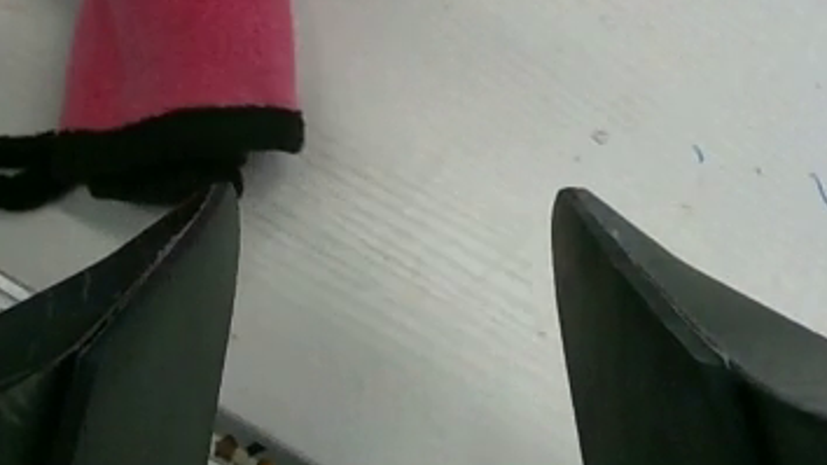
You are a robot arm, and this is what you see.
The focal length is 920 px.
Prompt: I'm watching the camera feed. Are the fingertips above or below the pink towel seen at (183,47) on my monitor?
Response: Below

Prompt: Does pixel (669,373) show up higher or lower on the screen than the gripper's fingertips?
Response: Lower

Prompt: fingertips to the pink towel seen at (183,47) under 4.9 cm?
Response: No

